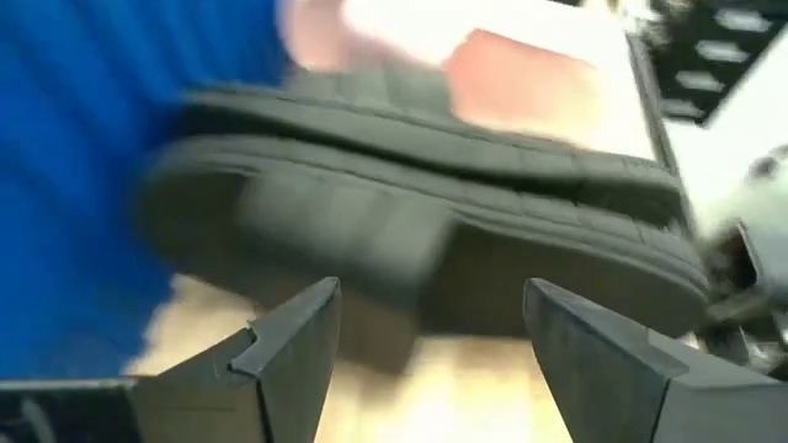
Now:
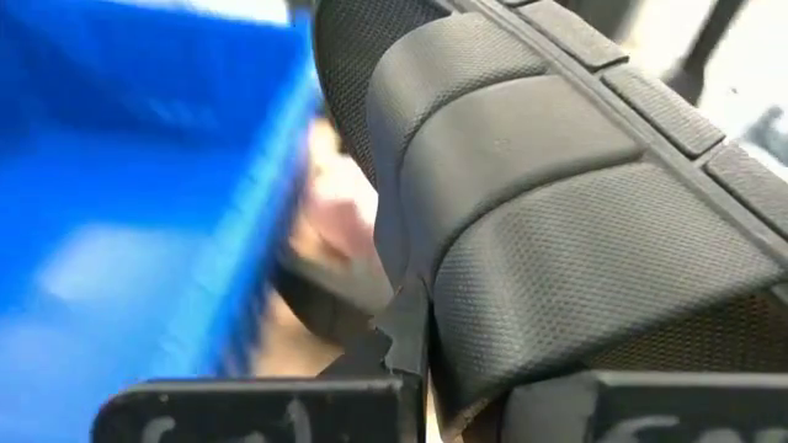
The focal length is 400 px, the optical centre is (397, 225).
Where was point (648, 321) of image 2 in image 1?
moved
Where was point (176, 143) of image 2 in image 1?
out of view
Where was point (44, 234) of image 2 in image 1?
out of view
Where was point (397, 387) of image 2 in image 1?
on the gripper
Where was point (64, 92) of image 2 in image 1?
out of view
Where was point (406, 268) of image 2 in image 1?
moved
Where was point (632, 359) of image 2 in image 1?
moved
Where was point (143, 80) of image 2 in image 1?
out of view
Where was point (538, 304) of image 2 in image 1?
moved
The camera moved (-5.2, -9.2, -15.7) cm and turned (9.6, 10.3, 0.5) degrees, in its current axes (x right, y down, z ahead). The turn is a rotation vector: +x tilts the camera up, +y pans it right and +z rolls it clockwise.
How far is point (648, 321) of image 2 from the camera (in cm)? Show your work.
Match in image 1: it moved, so can't triangulate
Depth by eye ≈ 6.3 cm
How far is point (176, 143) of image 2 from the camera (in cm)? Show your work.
Match in image 1: out of view, so can't triangulate
Depth by eye ≈ 56.1 cm
